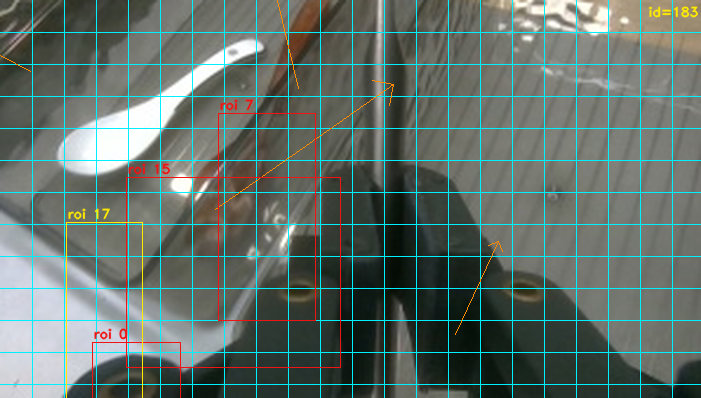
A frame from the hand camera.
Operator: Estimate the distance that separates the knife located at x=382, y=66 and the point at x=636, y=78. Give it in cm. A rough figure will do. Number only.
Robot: 24
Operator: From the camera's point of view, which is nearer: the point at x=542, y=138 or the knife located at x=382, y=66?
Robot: knife located at x=382, y=66
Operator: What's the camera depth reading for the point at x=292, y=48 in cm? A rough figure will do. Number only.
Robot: 30
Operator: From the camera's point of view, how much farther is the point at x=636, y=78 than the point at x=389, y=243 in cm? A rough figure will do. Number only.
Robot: 18
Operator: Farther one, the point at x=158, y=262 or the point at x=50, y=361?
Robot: point at x=50, y=361
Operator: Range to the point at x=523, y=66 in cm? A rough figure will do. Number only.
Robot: 28
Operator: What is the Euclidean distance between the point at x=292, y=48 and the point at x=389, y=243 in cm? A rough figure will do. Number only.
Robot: 24
